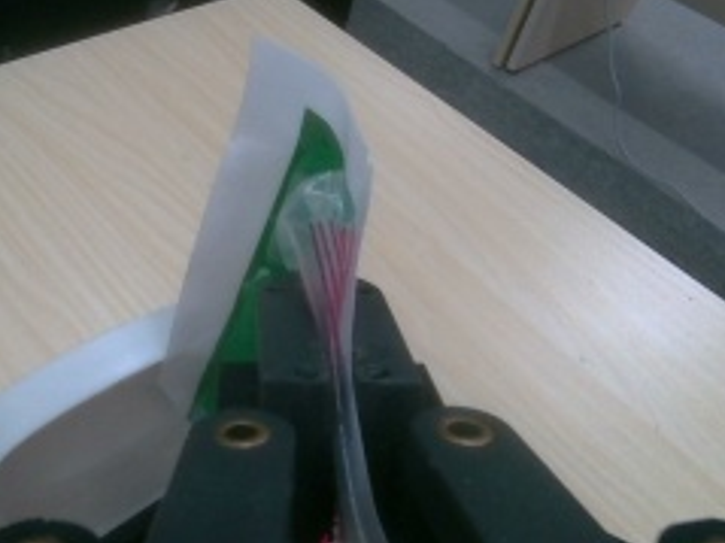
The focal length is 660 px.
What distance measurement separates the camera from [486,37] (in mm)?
2001

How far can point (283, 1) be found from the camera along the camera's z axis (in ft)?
1.887

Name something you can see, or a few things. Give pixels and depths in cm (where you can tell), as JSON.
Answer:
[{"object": "bag", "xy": [335, 241]}, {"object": "white round container", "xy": [65, 423], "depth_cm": 11.4}, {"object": "white-and-green packet", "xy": [253, 241], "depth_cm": 11.1}]

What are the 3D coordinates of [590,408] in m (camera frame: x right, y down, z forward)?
(0.116, 0.071, 0.367)

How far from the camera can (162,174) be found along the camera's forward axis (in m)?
0.407

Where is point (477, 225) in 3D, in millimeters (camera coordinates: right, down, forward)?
(71, -29, 442)

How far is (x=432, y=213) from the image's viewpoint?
1.441ft

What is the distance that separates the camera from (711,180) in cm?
177.5

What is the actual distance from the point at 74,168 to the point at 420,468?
0.386m

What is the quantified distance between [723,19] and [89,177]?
5.111 feet

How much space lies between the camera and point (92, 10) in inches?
33.34

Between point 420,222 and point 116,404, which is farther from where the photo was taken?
point 420,222

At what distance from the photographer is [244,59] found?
0.507 meters

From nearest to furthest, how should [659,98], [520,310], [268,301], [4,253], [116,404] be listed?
1. [268,301]
2. [116,404]
3. [4,253]
4. [520,310]
5. [659,98]

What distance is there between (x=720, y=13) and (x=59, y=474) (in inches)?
68.66

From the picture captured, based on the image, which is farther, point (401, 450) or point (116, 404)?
point (116, 404)

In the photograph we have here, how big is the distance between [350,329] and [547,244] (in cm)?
37.4

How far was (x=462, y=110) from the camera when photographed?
1751 mm
